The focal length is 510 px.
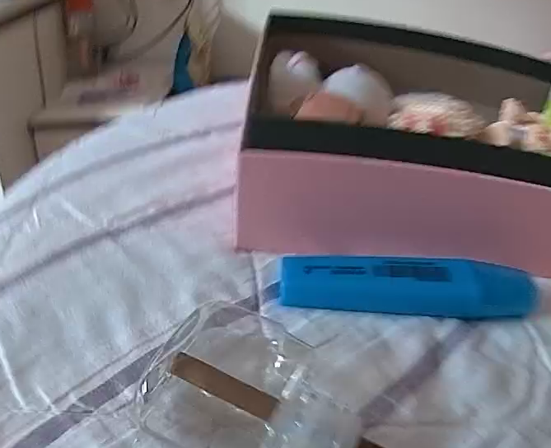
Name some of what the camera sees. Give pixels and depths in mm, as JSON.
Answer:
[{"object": "brown stick", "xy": [257, 407], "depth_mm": 128}, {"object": "pink box", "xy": [469, 223], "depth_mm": 202}, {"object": "blue highlighter", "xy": [407, 287], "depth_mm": 177}]

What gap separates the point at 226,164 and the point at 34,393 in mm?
161

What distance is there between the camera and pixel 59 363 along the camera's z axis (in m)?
0.15

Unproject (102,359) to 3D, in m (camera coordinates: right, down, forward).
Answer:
(-0.056, 0.041, 0.152)

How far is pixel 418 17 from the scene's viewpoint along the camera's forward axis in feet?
4.20

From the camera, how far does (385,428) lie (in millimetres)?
138

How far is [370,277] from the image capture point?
0.18 metres

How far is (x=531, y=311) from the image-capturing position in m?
0.19

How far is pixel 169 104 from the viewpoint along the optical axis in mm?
345

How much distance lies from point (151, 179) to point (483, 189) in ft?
0.51

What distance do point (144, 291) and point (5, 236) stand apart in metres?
0.08

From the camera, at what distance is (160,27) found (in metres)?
1.30

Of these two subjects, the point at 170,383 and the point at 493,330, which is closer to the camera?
the point at 170,383

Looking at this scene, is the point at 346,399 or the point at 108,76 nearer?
the point at 346,399

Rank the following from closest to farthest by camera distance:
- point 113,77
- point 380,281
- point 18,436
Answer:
point 18,436 → point 380,281 → point 113,77

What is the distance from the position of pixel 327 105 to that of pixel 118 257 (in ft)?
0.38

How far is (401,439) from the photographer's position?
13.5cm

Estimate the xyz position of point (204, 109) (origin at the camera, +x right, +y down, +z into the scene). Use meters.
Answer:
(-0.047, -0.078, 0.336)
